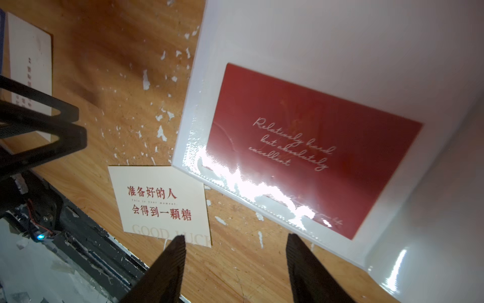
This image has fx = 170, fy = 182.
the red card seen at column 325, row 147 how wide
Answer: roughly 89 mm
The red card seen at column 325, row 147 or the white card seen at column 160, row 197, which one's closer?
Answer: the red card
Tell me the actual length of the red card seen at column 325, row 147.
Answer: roughly 148 mm
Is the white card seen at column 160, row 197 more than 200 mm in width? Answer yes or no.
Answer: no
